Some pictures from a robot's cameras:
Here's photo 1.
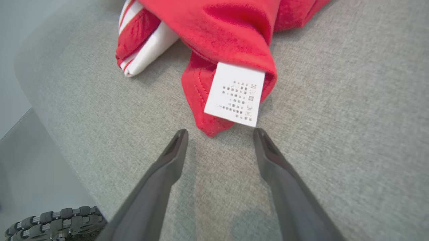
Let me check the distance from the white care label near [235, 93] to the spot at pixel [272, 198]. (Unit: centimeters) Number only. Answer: 5.7
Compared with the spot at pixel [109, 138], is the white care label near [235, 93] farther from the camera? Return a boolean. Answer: False
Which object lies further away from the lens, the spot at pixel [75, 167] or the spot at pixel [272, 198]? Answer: spot at pixel [75, 167]
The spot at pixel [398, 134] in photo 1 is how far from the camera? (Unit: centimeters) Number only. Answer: 7.8
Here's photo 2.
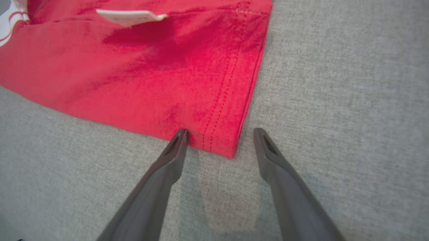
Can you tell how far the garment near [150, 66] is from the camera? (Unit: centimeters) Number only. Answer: 12.1
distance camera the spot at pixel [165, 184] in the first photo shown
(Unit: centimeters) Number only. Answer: 7.0
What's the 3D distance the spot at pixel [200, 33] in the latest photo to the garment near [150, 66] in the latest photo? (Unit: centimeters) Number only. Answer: 4.3
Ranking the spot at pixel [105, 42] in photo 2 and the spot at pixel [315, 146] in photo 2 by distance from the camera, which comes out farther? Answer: spot at pixel [105, 42] in photo 2
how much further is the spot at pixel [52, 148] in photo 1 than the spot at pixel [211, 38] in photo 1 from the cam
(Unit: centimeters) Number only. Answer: 8.8
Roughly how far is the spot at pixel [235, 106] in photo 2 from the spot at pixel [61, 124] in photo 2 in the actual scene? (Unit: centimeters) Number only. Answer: 15.0
